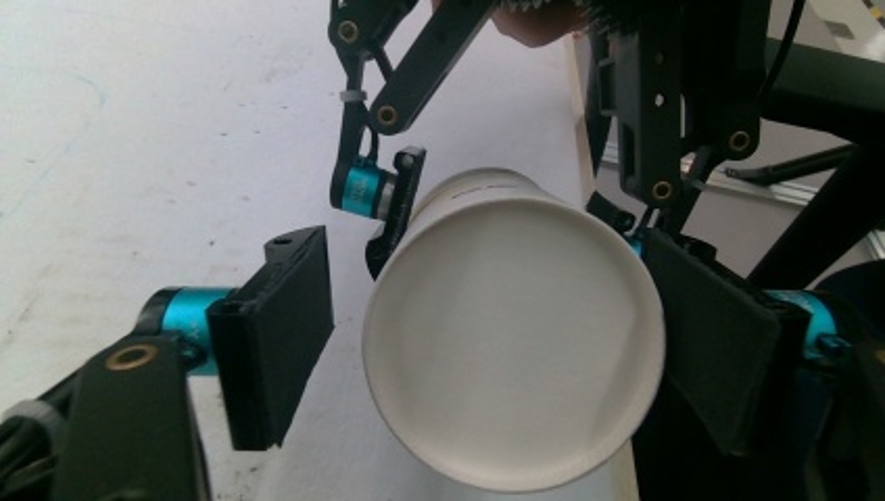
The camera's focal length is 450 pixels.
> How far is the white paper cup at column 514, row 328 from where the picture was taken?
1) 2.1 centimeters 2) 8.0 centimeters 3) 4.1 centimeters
2) 8.0 centimeters
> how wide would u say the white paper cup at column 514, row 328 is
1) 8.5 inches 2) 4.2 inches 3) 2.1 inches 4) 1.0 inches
3) 2.1 inches
